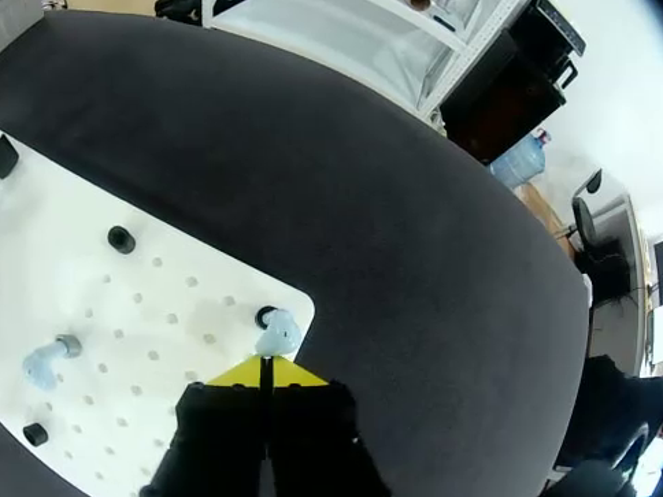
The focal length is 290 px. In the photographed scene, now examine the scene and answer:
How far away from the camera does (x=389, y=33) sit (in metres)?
1.275

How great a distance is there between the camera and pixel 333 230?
0.165 metres

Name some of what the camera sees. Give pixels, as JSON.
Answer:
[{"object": "earbud", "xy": [281, 332]}]

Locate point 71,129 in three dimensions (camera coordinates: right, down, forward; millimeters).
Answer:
(-168, -84, 123)

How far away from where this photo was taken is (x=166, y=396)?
10.5 centimetres

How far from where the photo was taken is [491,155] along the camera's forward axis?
1.287 metres

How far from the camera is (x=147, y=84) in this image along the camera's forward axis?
0.152 metres

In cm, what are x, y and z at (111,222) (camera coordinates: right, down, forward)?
(-11.1, -1.4, 11.7)

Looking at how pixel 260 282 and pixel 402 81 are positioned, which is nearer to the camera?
pixel 260 282

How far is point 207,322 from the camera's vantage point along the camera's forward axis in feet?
0.401

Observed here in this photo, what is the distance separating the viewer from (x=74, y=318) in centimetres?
9.6

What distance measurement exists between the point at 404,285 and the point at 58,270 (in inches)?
7.74

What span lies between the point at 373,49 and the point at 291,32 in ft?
1.413

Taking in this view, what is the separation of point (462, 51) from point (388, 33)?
666 mm

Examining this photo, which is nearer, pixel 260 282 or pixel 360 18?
pixel 260 282

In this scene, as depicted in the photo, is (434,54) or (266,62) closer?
(266,62)

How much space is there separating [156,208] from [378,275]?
0.425ft

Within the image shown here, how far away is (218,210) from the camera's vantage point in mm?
145
